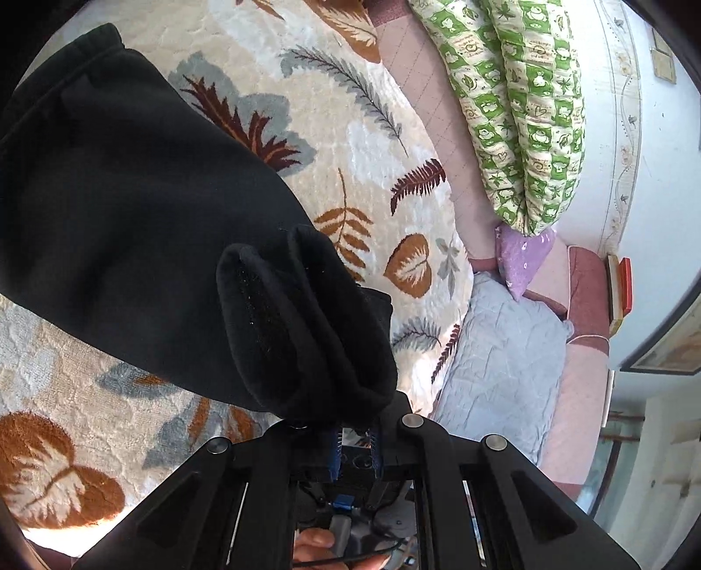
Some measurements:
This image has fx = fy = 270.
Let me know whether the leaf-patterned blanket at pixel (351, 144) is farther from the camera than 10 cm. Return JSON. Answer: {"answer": true}
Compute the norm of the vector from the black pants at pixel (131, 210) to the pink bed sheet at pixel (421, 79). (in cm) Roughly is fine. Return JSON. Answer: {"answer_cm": 49}
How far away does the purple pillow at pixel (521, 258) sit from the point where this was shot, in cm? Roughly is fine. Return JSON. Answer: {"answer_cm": 68}
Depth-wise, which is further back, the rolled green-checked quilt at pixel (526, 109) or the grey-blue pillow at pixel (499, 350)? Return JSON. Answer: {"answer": "grey-blue pillow"}
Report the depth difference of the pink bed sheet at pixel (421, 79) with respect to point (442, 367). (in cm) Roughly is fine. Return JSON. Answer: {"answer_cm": -25}
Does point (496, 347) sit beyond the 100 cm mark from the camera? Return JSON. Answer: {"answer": false}
